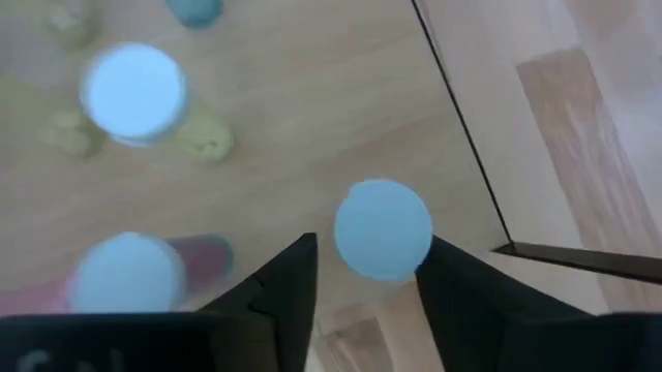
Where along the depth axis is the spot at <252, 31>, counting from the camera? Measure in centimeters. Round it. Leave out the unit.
16
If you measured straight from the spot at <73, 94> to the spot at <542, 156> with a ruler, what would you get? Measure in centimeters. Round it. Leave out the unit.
25
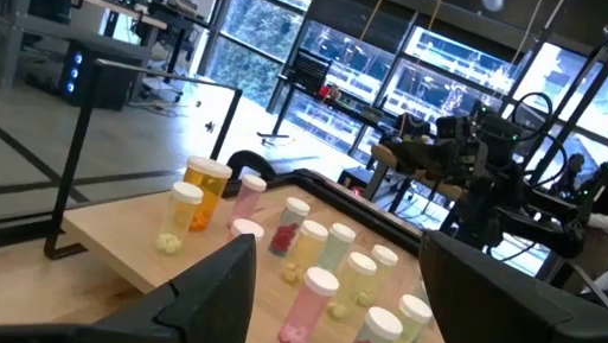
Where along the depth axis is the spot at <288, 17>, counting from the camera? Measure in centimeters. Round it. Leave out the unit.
420
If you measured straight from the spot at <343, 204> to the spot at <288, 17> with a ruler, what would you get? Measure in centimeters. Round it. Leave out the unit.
382
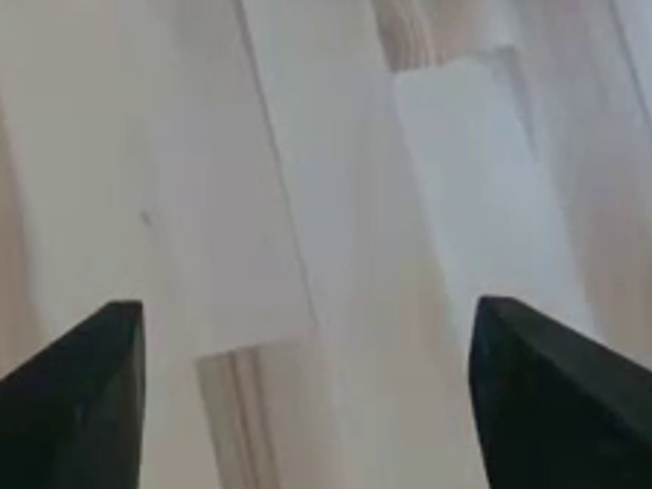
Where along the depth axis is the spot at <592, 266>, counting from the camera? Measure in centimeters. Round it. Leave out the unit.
32
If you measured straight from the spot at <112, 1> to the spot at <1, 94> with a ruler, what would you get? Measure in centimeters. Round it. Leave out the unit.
5
